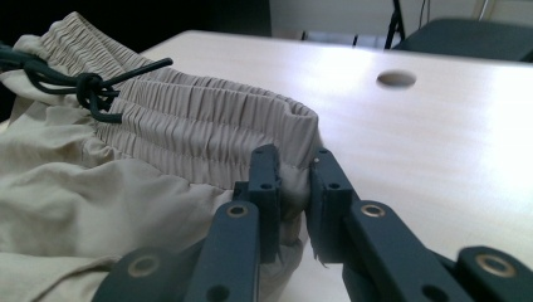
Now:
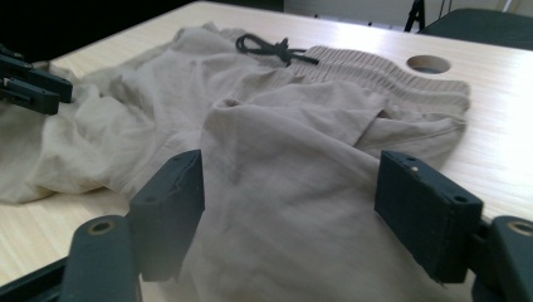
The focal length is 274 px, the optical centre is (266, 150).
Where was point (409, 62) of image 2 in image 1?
[381, 79]
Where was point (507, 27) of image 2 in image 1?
[481, 34]
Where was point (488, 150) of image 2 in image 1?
[450, 158]
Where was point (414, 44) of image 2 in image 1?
[385, 62]
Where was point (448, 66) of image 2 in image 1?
[413, 80]
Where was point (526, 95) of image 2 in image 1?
[483, 104]
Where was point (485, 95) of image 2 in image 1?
[448, 106]
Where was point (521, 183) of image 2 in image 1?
[477, 186]
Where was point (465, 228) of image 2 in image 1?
on the gripper
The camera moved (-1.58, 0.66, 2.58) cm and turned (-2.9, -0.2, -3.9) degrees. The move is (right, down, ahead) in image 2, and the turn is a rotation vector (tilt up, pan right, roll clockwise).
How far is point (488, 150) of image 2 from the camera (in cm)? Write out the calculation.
Same point in image 1: (450, 158)
Lens distortion: small
Without the rotation = (450, 158) rotated by (2.9, 0.2, 3.9) degrees = (451, 157)
Shift in x = 451 − 488 = -37 px
Pixels from centre = 451 − 266 = 185 px
Depth = (focal length × move right − pixels from centre × move ahead) ÷ shift = (274 × (-1.58) − 185 × 2.58) ÷ (-37) = (-432.92 − 477.3) ÷ (-37) = -910.22 ÷ (-37) = 24.6 cm
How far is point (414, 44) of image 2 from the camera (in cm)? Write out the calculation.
Same point in image 1: (385, 62)
Lens distortion: small
Without the rotation = (385, 62) rotated by (2.9, 0.2, 3.9) degrees = (394, 55)
Shift in x = 394 − 414 = -20 px
Pixels from centre = 394 − 266 = 128 px
Depth = (focal length × move right − pixels from centre × move ahead) ÷ shift = (274 × (-1.58) − 128 × 2.58) ÷ (-20) = (-432.92 − 330.24) ÷ (-20) = -763.16 ÷ (-20) = 38.2 cm
